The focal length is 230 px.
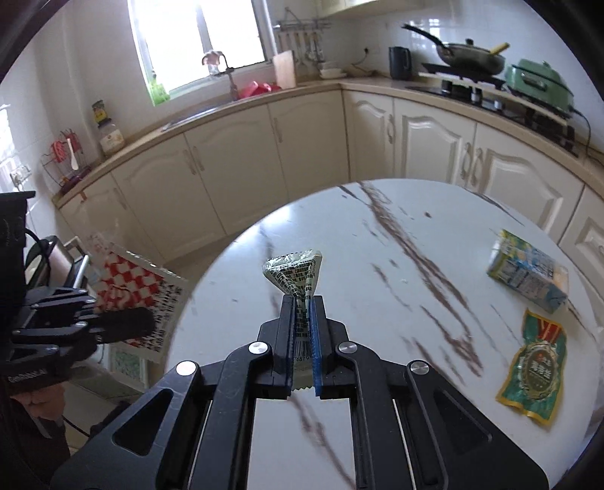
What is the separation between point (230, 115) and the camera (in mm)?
981

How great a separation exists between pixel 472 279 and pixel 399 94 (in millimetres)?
880

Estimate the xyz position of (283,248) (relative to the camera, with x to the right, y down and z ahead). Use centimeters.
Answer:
(-2.1, 0.8, 30.2)

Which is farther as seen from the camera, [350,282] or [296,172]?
[296,172]

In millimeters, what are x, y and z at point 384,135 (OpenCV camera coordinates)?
(414, -522, 1000)

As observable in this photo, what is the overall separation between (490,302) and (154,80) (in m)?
1.915

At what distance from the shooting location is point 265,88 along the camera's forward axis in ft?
3.761

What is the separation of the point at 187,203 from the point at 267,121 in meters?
0.609

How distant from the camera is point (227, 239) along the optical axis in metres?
1.419

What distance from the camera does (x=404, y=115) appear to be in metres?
0.811

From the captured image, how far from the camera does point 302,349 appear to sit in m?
0.105

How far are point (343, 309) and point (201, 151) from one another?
3.587 feet

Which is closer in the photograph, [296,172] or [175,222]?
[175,222]

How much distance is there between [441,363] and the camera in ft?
0.530

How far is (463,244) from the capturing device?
254mm

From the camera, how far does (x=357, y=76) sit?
1416 millimetres

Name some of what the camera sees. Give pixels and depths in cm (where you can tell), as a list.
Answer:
- crumpled green-and-white printed wrapper (293, 270)
- green-and-blue drink carton (529, 271)
- table (378, 241): 28.4 cm
- red-diamond wrapper (128, 287)
- flat green snack packet (534, 362)

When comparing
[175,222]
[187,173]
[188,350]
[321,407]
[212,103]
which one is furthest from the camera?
[212,103]
